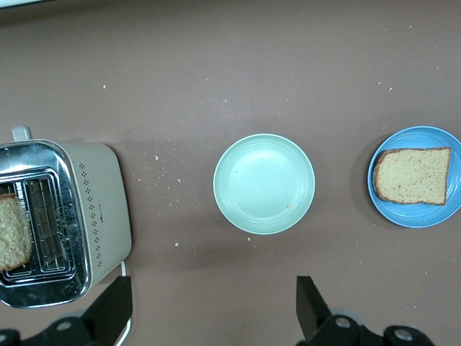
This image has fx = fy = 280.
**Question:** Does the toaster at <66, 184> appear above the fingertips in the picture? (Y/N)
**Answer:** Y

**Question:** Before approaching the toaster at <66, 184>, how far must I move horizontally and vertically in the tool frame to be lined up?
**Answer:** 9.0 in to the left, 1.2 in up

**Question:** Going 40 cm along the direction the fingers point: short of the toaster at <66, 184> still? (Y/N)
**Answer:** N

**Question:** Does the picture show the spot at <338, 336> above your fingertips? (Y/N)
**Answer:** N

